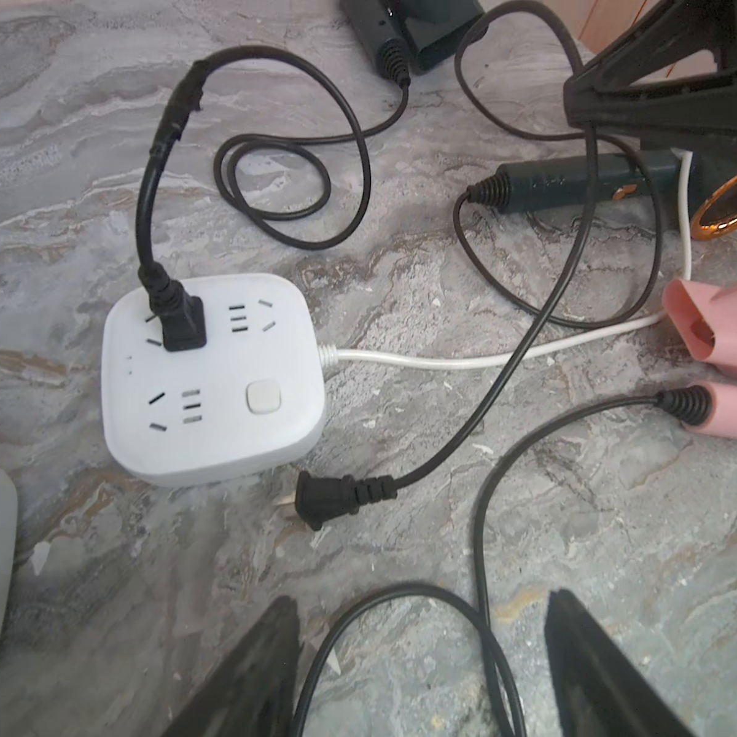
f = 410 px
To line the gripper up with the dark blow dryer @ (564, 182) in its own frame, it must move 0.070 metres up.
The horizontal offset in the image from the tool tip to the dark blow dryer @ (564, 182) is 0.106 metres right.
To be level with the dark blow dryer @ (564, 182), the gripper must still advance 0.276 metres.
The distance separating the loose plug @ (324, 502) from the fingertips is 0.109 metres.
